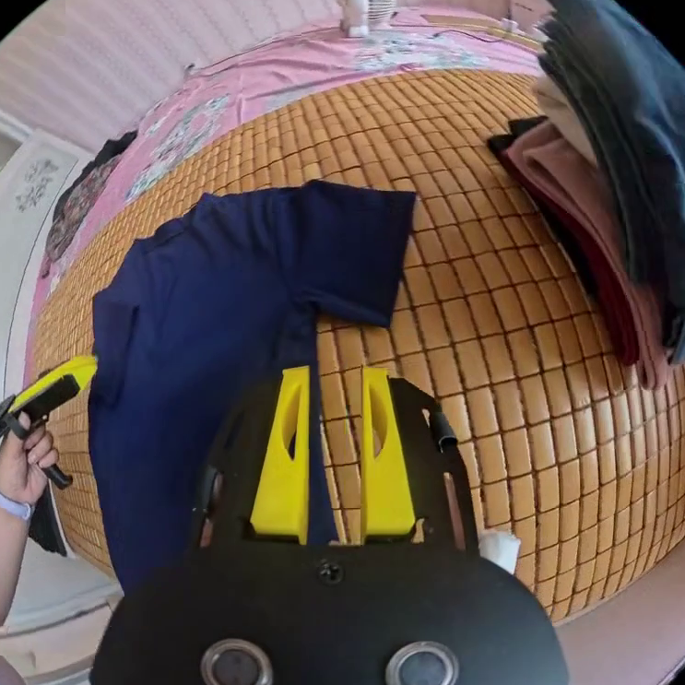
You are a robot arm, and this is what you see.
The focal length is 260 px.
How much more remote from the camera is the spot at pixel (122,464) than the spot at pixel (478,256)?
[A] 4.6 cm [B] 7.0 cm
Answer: [A]
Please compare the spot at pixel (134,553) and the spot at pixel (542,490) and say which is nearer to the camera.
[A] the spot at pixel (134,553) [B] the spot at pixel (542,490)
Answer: [B]
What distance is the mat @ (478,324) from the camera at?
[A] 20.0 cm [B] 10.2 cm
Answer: [A]
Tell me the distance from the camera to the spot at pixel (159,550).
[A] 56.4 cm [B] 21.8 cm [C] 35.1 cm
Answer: [B]
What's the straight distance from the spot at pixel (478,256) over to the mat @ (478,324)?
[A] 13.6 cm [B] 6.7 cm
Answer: [B]
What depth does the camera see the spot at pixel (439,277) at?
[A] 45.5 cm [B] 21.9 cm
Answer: [B]
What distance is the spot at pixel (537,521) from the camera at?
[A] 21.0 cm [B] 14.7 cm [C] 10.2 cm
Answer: [B]
